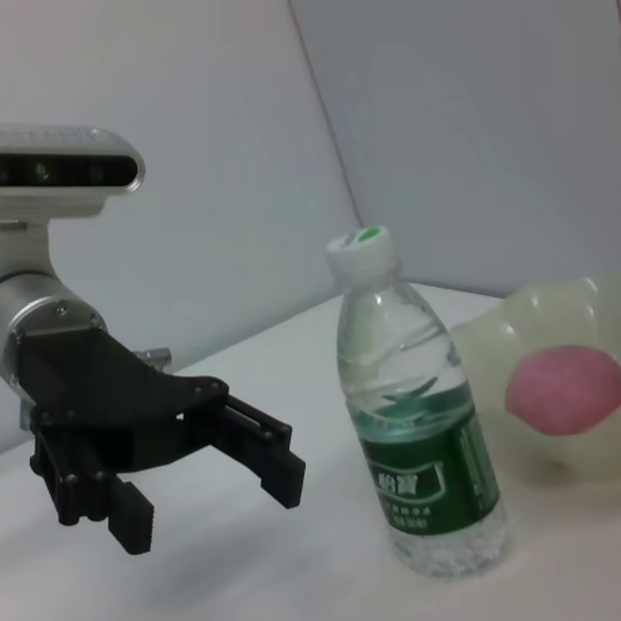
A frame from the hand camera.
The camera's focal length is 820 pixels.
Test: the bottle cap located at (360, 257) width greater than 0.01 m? Yes
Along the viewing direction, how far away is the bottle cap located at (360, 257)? 379 mm
